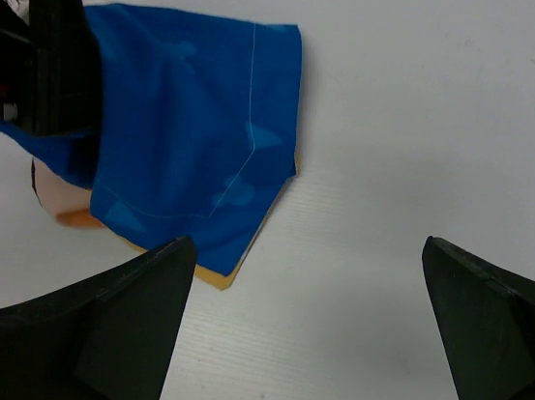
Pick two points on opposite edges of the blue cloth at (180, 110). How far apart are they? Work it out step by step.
Real span ~ 20.8 cm
Edge pixels: (117, 232), (228, 20)
Apparent span = sqrt((228 - 117)**2 + (232 - 20)**2) = 239 px
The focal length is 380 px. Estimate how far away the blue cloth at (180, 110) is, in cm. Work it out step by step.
Distance from the camera = focal length * real span / apparent span = 380 * 20.8 / 239 = 33.1 cm
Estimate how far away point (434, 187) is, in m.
0.353
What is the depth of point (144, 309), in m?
0.106
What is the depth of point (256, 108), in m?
0.331
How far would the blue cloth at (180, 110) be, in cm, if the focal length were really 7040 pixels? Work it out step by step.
Distance from the camera = focal length * real span / apparent span = 7040 * 20.8 / 239 = 612.7 cm
